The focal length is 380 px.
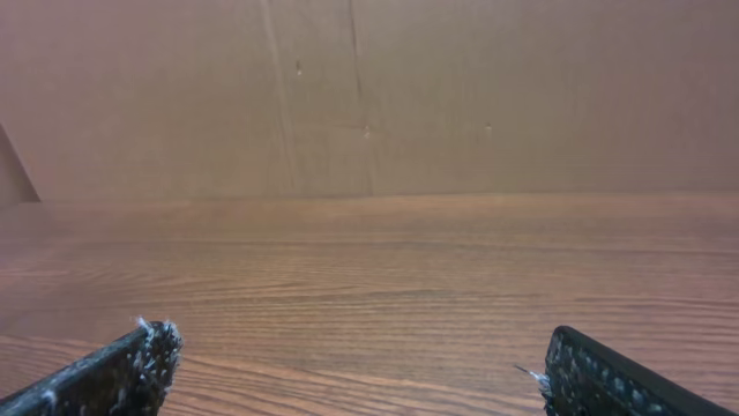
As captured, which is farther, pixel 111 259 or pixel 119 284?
pixel 111 259

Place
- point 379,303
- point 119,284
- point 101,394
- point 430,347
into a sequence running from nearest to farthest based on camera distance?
point 101,394 < point 430,347 < point 379,303 < point 119,284

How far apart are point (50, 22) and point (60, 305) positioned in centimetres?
53.8

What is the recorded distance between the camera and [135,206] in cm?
77.1

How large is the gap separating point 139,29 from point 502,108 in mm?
623

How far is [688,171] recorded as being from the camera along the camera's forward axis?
20.89 inches

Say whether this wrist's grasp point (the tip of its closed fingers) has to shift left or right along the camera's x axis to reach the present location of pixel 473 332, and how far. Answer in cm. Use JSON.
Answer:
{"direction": "right", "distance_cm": 9.9}

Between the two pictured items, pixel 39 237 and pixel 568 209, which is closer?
pixel 568 209

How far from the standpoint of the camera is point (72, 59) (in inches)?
27.44

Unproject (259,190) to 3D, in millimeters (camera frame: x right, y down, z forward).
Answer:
(-205, -31, 718)

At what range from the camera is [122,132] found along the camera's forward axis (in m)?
0.739

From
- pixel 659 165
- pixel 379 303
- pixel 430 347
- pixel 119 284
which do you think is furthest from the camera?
pixel 659 165

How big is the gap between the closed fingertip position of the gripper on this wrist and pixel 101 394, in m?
0.055

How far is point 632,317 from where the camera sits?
33.6 cm

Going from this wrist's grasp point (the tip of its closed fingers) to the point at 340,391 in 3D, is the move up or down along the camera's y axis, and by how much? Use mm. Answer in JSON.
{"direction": "down", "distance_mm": 116}

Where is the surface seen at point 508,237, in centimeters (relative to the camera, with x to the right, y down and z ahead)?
(18.3, 4.1, 48.3)

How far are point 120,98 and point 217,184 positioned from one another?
0.241 meters

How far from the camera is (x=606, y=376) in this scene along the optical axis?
74 mm

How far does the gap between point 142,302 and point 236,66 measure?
15.58 inches

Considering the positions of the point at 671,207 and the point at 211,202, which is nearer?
the point at 671,207

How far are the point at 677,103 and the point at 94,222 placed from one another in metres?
0.986

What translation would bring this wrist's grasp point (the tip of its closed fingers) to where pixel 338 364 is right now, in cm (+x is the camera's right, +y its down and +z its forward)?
(-2.4, 10.5, 23.6)

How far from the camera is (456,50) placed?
1.768 feet

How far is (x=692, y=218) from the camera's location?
0.468 metres

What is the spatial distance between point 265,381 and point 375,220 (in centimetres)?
30.3

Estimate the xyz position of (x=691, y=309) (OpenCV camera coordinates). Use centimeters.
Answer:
(29.4, 9.3, 33.6)

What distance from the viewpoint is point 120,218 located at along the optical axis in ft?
2.362
